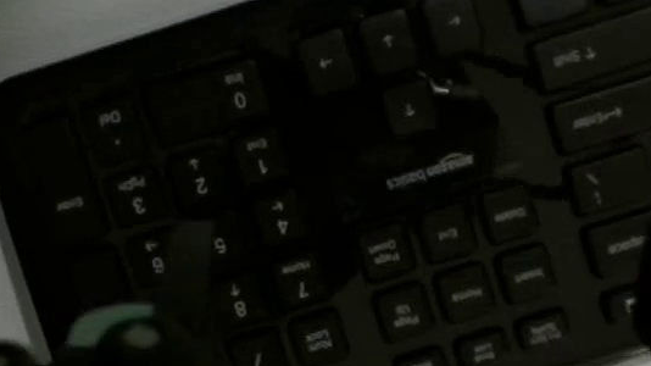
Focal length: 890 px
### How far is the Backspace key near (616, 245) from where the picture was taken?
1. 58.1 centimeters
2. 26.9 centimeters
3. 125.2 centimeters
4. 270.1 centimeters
2

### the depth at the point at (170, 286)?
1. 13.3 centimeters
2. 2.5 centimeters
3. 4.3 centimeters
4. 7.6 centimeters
1

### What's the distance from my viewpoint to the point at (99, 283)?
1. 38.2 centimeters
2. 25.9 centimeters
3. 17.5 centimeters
2

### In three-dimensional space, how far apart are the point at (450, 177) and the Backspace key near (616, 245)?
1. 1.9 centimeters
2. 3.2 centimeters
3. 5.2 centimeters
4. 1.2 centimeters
3

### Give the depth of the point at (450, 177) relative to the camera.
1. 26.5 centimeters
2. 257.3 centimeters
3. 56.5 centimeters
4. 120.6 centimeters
1

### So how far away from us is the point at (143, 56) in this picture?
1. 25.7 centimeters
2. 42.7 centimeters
1

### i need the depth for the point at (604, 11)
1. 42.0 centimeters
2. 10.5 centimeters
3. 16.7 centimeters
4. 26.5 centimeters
4

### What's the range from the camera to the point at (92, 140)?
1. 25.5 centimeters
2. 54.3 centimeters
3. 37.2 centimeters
1

